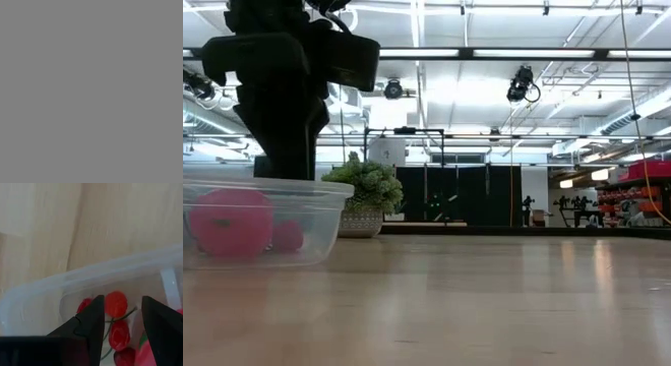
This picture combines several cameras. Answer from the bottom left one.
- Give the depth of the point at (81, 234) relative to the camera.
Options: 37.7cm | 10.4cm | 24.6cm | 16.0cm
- 16.0cm
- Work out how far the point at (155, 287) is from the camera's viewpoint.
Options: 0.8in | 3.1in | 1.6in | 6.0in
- 6.0in
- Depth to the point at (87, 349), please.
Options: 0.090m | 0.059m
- 0.059m
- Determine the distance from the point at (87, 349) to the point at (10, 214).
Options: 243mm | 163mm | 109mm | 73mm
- 163mm
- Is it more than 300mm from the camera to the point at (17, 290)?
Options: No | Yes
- No
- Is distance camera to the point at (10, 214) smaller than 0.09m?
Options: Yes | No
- No
